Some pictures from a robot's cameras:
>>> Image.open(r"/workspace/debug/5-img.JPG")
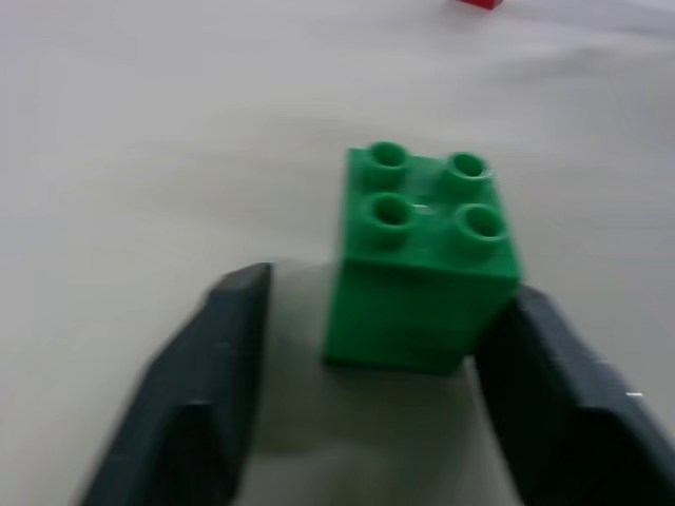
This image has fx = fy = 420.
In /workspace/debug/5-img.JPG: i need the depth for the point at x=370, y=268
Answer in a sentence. The distance from the camera to the point at x=370, y=268 is 0.072 m.
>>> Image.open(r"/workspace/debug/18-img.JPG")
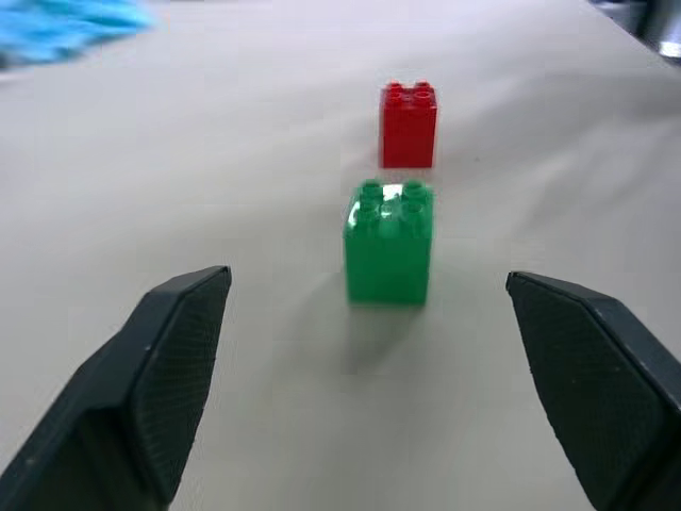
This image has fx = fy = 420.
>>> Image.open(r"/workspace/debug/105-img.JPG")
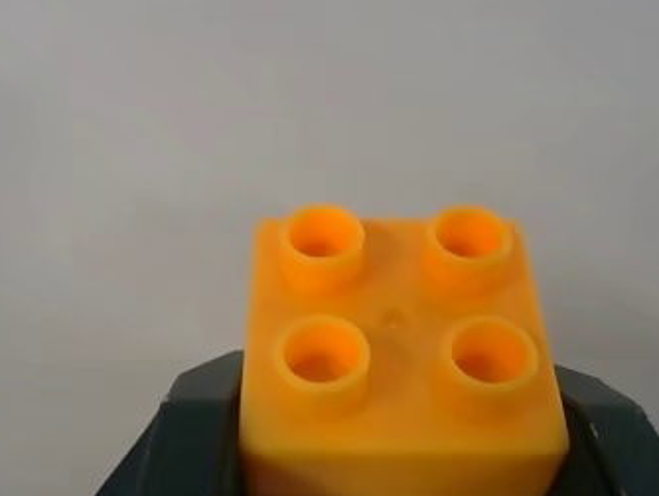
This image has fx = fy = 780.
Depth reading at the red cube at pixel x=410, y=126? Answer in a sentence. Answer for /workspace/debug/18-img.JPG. The distance between the lens and the red cube at pixel x=410, y=126 is 0.247 m.
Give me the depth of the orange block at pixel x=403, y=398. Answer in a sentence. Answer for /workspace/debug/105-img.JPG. The picture puts the orange block at pixel x=403, y=398 at a depth of 0.075 m.
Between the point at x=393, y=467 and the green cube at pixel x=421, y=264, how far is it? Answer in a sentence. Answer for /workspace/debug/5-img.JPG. The point at x=393, y=467 lies at a distance from the green cube at pixel x=421, y=264 of about 0.038 m.
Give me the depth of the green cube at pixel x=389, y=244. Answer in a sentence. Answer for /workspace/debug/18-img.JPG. The distance from the camera to the green cube at pixel x=389, y=244 is 0.160 m.
